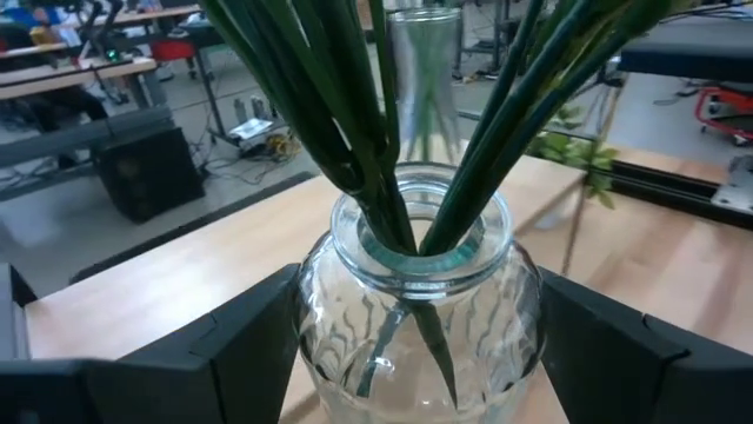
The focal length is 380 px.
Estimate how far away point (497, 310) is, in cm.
7.9
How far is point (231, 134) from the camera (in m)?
3.067
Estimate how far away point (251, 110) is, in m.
3.389
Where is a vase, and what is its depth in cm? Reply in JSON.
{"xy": [378, 378], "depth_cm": 8.0}
